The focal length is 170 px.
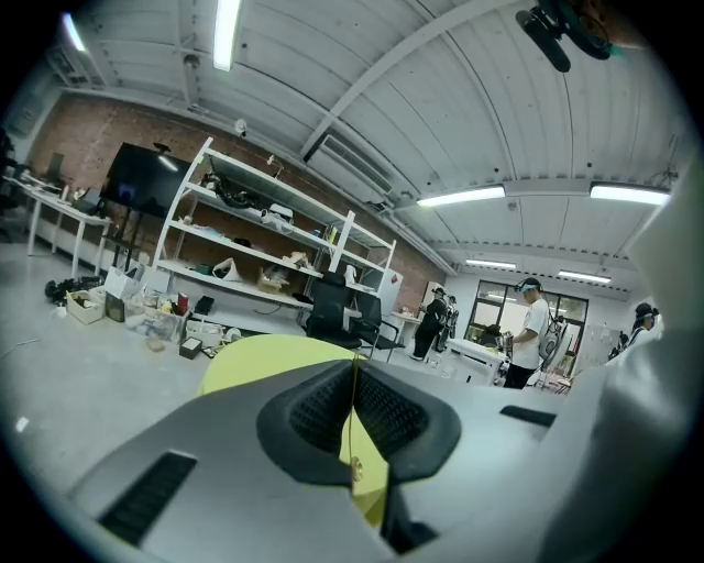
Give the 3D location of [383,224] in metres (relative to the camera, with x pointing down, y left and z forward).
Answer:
(-1.351, -0.783, 3.943)

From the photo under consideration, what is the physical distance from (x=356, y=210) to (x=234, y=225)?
2.36 metres

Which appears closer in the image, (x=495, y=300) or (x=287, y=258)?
(x=287, y=258)

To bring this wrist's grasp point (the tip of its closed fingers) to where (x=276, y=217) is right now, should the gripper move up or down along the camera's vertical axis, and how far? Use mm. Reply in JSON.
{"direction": "up", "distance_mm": 806}

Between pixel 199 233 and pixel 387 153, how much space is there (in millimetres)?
2783

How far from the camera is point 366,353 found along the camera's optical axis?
119.09 inches

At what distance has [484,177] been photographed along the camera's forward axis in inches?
73.37

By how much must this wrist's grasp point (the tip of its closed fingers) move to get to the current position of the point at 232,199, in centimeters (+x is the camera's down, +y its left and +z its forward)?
(-94.1, 131.8, 140.0)

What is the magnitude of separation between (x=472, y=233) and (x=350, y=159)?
335.4 cm

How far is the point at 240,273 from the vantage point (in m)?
2.29

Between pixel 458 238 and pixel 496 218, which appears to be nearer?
pixel 496 218

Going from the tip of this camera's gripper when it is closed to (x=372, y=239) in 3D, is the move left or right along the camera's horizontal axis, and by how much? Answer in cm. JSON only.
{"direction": "right", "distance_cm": 37.4}

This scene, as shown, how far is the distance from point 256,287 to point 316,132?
7.580ft

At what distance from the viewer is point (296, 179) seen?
101.10 inches

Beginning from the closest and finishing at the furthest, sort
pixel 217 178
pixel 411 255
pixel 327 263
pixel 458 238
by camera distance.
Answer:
pixel 217 178, pixel 327 263, pixel 458 238, pixel 411 255

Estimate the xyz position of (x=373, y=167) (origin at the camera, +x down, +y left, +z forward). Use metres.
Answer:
(-1.904, -0.373, 2.505)

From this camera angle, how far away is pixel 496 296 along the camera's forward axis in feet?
16.60

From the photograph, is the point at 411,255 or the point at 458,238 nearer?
the point at 458,238

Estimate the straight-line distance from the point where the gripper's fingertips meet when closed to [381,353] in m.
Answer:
3.55

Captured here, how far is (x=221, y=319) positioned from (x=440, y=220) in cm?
456.3

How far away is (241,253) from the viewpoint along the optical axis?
225.8 centimetres

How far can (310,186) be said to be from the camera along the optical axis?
107.95 inches

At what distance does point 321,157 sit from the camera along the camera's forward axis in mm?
2248

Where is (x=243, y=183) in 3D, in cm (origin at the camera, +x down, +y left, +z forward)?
(-141.0, 156.7, 198.1)

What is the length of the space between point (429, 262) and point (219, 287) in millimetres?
5870

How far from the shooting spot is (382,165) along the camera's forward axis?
2523mm

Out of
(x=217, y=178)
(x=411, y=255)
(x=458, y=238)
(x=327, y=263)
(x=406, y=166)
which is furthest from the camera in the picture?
(x=411, y=255)
